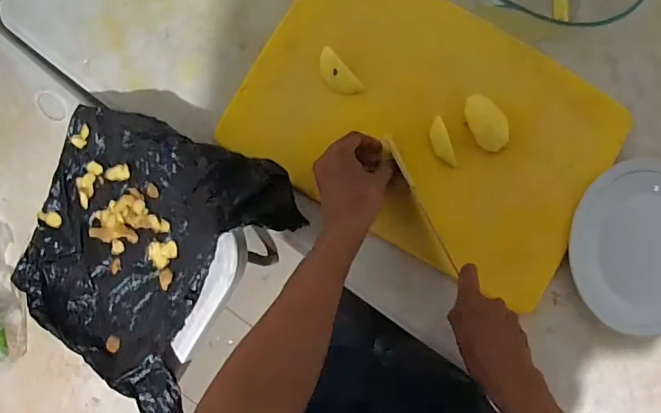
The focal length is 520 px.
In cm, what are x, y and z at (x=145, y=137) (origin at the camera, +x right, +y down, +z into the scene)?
(-23.7, -9.2, 63.1)

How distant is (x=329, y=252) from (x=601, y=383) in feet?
1.365

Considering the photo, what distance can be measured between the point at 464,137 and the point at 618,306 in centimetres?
29.2

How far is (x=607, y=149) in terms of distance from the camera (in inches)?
23.18

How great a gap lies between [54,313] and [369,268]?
462 mm

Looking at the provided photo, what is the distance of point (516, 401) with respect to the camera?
45.1 cm

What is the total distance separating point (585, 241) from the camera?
0.577 metres

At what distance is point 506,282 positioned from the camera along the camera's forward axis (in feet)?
1.964

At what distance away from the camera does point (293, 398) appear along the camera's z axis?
1.187ft

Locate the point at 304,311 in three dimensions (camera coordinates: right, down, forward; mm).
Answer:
(-22, 83, 412)

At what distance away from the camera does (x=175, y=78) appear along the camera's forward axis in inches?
26.08

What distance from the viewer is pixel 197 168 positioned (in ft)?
1.988

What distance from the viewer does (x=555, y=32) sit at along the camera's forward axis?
608 mm

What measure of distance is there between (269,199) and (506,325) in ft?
0.998

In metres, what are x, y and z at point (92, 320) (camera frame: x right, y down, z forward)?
(-0.336, 0.146, 0.657)

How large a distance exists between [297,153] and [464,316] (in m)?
0.268

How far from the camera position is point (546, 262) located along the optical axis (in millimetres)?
596

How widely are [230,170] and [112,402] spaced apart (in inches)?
14.89
